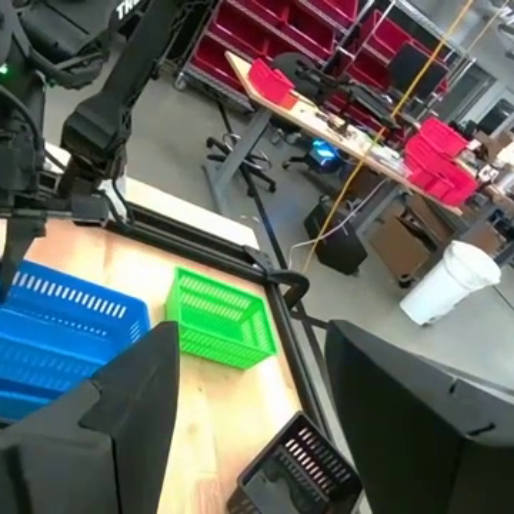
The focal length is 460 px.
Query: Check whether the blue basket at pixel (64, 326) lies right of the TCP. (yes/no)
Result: no
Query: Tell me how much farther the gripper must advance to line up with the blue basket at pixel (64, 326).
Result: approx. 341 mm
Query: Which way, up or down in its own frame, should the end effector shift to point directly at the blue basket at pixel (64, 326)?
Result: down
